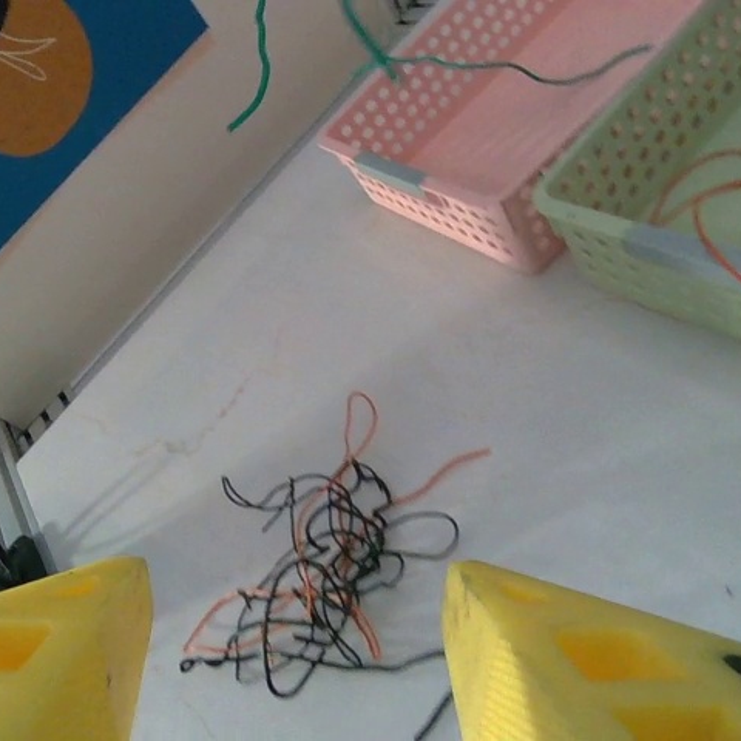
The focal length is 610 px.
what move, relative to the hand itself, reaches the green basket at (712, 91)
255 millimetres right, then 59 millimetres up, then 340 millimetres forward
